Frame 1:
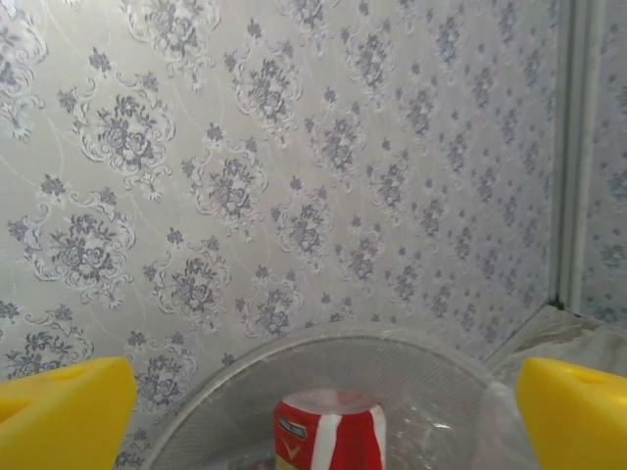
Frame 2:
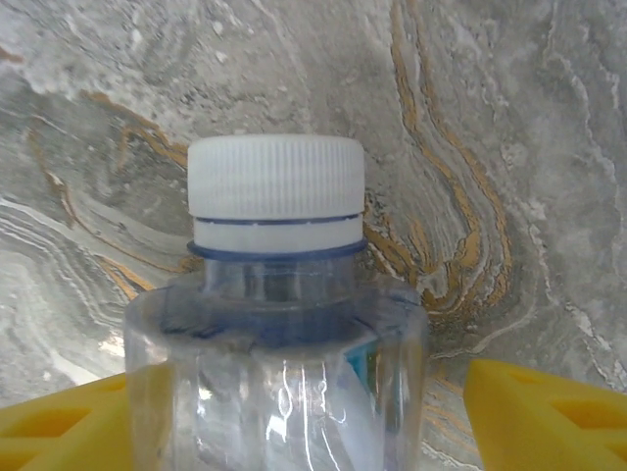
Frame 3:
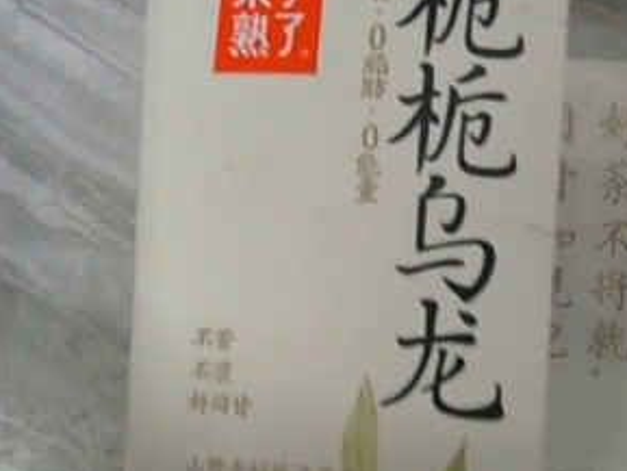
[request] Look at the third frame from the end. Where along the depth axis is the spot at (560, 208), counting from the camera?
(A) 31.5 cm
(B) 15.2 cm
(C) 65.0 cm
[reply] (C) 65.0 cm
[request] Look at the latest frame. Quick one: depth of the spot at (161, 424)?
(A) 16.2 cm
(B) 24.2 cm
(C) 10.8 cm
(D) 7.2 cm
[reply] (D) 7.2 cm
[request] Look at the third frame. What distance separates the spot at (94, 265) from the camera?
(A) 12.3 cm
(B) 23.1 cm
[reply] (A) 12.3 cm
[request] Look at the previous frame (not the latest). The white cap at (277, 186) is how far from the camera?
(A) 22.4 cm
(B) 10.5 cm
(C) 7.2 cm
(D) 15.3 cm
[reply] (C) 7.2 cm
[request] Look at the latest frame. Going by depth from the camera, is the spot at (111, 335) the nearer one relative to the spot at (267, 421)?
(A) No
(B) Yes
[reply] (A) No
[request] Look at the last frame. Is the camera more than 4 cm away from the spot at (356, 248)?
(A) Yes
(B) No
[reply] (A) Yes
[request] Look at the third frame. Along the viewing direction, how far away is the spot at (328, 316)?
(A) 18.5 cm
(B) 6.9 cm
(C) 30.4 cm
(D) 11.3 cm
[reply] (B) 6.9 cm
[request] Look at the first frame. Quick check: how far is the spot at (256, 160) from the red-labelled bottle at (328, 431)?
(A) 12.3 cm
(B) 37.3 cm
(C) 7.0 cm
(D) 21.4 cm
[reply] (D) 21.4 cm
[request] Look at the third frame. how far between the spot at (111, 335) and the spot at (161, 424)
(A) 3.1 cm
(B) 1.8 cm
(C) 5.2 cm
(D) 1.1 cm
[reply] (C) 5.2 cm
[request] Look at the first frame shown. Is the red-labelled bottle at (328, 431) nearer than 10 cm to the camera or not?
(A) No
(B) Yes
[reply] (A) No
